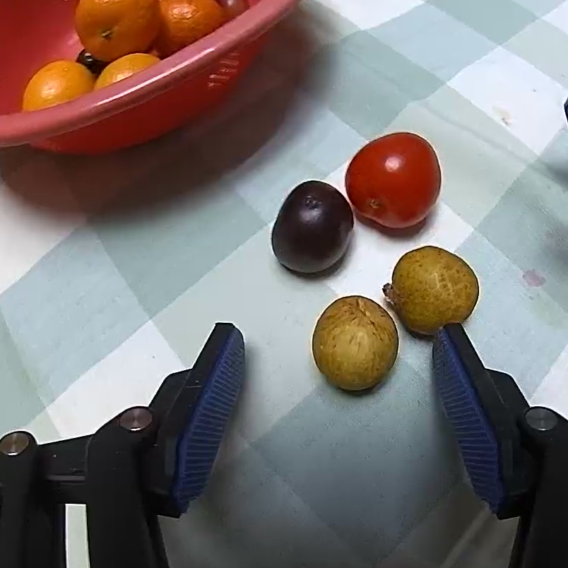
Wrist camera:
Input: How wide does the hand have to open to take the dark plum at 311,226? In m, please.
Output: I'd put it at 0.025 meters.
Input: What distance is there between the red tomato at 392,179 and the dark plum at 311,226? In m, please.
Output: My estimate is 0.030 meters.
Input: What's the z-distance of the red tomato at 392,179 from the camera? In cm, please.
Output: Somewhere near 13.6 centimeters.
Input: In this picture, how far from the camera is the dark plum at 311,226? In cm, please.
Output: The camera is 13.1 centimeters from the dark plum at 311,226.
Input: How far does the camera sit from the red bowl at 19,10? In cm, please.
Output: Around 17.6 centimeters.
